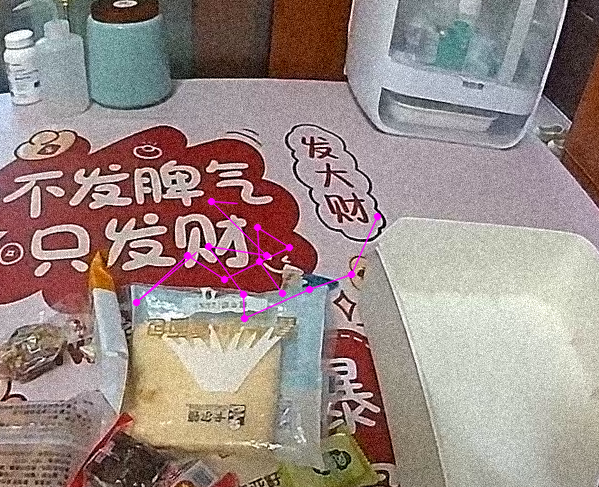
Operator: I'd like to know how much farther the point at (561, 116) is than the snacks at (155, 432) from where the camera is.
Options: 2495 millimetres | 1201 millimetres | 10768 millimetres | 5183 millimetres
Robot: 2495 millimetres
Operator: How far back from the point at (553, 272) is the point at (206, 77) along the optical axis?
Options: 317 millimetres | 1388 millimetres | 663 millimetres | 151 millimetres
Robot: 317 millimetres
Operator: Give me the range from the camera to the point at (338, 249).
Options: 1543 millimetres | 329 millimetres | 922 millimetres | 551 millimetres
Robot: 551 millimetres
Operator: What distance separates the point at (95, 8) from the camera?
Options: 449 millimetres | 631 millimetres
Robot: 631 millimetres
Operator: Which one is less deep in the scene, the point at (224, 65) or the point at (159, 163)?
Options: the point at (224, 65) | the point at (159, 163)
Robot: the point at (159, 163)
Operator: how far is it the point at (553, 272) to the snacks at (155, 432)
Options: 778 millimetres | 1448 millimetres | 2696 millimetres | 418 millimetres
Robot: 418 millimetres
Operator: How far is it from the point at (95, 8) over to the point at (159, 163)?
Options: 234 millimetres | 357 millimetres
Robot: 234 millimetres
